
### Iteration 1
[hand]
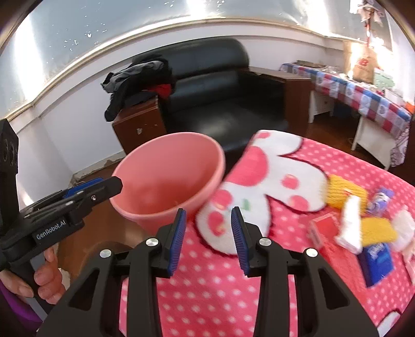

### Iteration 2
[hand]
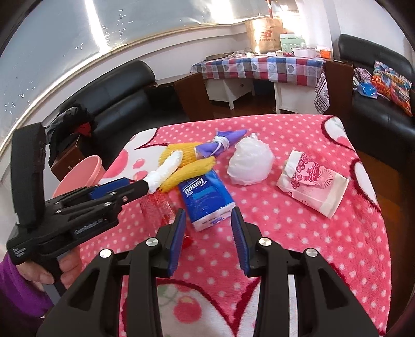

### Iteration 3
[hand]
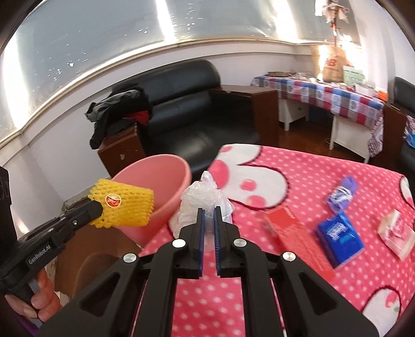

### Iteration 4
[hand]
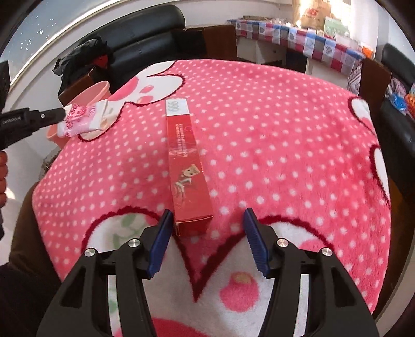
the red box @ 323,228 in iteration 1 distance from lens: 147 mm
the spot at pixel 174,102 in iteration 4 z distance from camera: 162 mm
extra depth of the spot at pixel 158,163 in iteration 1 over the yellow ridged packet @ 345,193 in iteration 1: 202 mm
